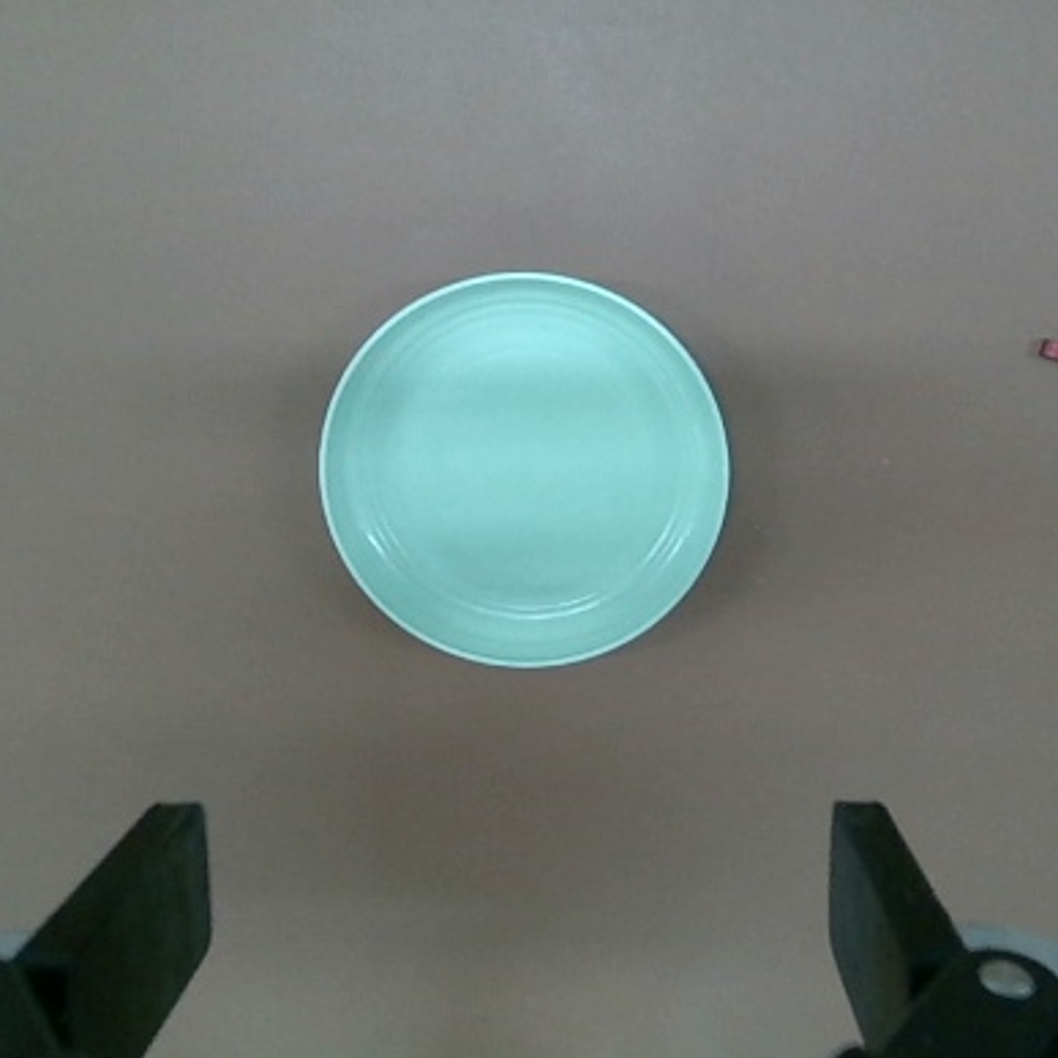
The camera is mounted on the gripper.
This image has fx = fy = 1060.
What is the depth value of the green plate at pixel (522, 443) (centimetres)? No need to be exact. Around 52 cm
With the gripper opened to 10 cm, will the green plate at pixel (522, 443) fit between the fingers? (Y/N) N
